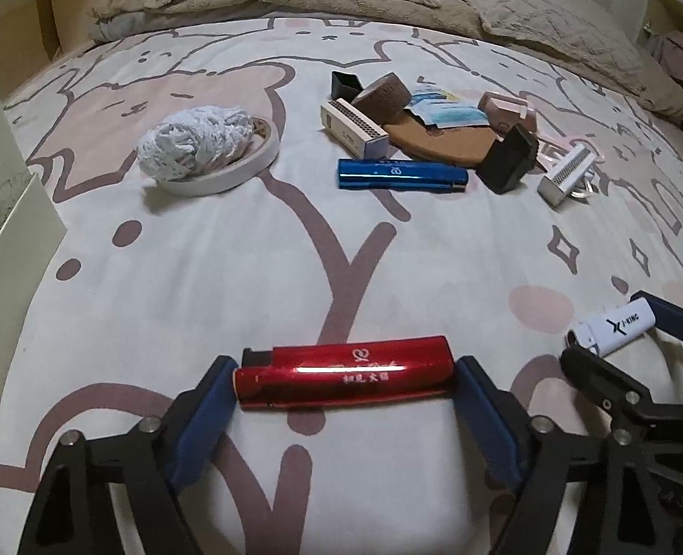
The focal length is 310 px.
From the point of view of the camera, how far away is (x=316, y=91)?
25.8cm

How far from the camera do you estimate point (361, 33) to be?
394mm

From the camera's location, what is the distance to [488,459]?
72 mm

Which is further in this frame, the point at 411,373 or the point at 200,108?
the point at 200,108

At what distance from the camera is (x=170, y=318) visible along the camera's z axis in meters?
0.119

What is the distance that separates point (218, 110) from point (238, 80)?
0.512ft

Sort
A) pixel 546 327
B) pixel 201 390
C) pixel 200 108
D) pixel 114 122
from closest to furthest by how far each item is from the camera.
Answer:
1. pixel 201 390
2. pixel 546 327
3. pixel 200 108
4. pixel 114 122

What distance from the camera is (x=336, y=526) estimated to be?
0.259ft

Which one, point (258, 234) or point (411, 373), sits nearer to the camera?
point (411, 373)

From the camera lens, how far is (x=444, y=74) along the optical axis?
30.3cm

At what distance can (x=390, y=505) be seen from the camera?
8.4 centimetres

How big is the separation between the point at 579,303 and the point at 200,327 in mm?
189

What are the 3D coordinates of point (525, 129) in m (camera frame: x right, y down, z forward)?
(0.143, -0.116, 0.193)

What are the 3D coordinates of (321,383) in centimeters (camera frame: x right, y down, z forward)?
(-0.7, 3.6, 10.2)

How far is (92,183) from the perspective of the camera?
172 millimetres

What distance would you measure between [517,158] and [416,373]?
155 millimetres

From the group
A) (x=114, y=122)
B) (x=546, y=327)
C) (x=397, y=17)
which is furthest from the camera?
(x=397, y=17)

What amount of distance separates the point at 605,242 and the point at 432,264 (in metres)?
0.149

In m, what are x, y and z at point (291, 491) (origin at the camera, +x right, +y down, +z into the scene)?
(-0.017, 0.071, 0.086)

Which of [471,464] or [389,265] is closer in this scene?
[471,464]

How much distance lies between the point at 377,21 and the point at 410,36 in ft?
0.552

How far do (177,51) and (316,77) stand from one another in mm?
280

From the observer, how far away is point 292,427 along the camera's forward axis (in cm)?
10.0
